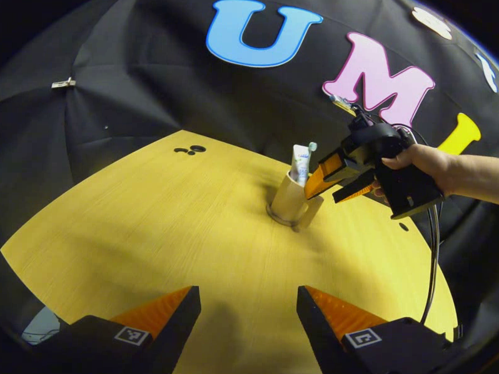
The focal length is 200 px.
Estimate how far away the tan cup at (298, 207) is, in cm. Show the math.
True size ~ 9.6 cm
Edge pixels: (275, 193), (313, 217)
Size in the image = sqrt((313 - 275)**2 + (217 - 193)**2) = 45 px
Distance = focal length * true size / size in the image = 200 * 9.6 / 45 = 42.7 cm
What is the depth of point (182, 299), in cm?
12.3
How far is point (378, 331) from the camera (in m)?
0.068
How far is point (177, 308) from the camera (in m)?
0.111
